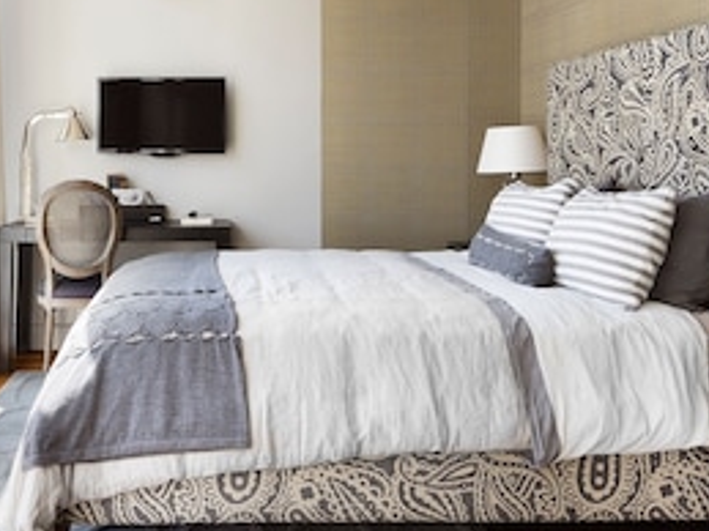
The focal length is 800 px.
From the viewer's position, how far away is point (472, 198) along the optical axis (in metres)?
4.71

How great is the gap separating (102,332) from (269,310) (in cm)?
47

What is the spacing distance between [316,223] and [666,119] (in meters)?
2.17

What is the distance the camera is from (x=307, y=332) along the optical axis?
2.20 meters

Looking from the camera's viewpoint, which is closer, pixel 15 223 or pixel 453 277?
pixel 453 277

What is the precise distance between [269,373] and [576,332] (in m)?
0.82

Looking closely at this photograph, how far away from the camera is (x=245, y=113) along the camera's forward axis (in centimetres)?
455

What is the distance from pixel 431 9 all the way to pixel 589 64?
1.23m

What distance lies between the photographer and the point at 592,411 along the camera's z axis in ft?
7.43

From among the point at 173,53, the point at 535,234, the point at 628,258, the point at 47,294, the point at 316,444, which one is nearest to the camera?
the point at 316,444

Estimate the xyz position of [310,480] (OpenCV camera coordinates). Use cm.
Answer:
(-13, 56, 224)

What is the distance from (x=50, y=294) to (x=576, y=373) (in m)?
2.45

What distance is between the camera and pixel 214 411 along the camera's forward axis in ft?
6.90

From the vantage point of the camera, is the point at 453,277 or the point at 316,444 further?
the point at 453,277

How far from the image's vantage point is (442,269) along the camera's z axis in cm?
315

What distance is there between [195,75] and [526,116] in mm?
1875

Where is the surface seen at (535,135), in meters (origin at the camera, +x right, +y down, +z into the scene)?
(0.84, -0.64, 3.98)

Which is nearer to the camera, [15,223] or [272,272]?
[272,272]

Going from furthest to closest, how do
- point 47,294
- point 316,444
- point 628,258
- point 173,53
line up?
point 173,53 → point 47,294 → point 628,258 → point 316,444

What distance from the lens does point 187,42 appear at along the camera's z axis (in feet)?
14.5

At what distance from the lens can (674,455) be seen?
2.40 metres

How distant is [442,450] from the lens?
2.21 metres

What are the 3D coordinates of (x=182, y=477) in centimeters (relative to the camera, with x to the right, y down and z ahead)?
(-45, 54, 211)
